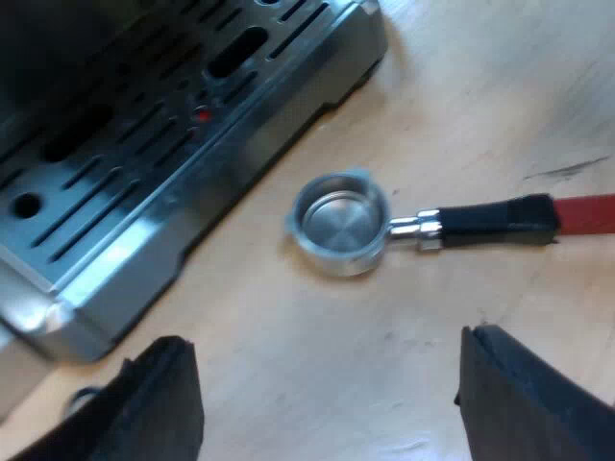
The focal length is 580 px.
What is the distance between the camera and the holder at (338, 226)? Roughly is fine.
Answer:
The depth is 37cm.
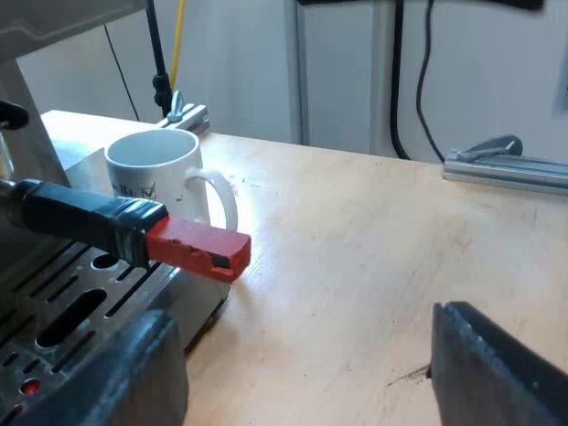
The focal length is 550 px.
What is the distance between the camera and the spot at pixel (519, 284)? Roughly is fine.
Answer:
The depth is 45cm.
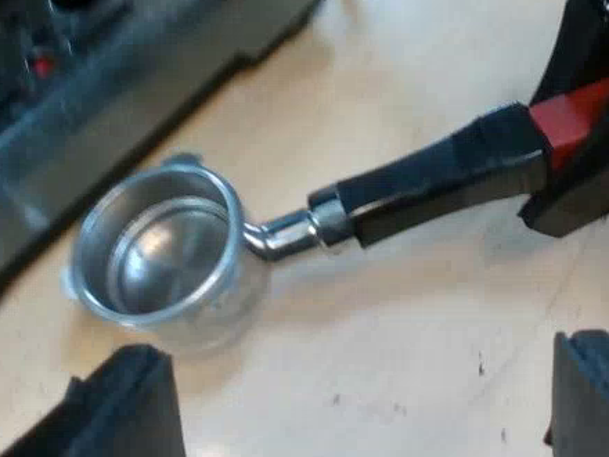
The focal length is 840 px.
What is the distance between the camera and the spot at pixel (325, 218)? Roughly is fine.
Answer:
The depth is 29cm.
